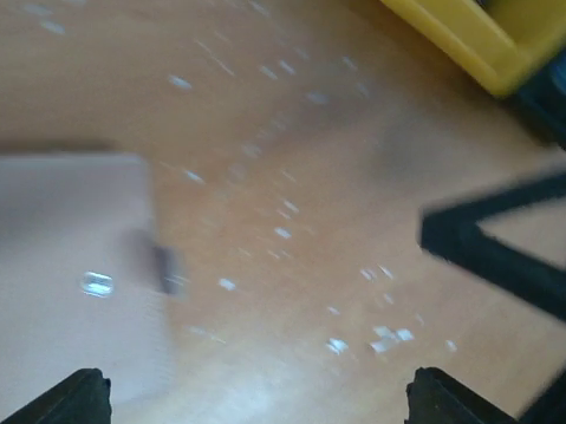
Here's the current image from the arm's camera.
- How far away does the spot at (163, 339) sit from the point where this was shot (mm)? Number only.
= 207
- What's the depth of the spot at (168, 239) in this frame (mm)? Number only.
= 212
- does the spot at (239, 95) sit further than 120 millimeters away from the lens
= yes
- how much further is the spot at (464, 25) than the spot at (153, 100) from the cam
[mm] Number only.
= 62
- Could you estimate how much farther the spot at (346, 181) is from the camera than the spot at (115, 267) (mm)? Number only.
= 72
